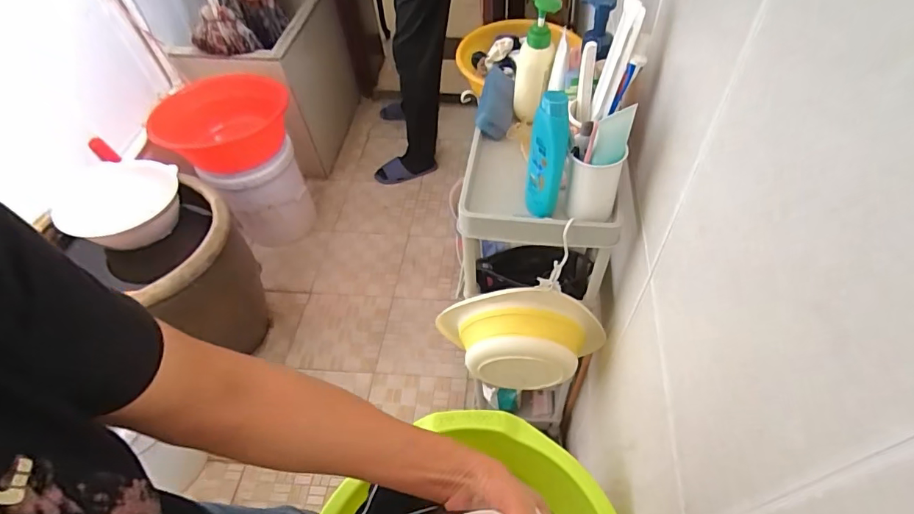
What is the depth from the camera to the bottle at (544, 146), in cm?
59.4
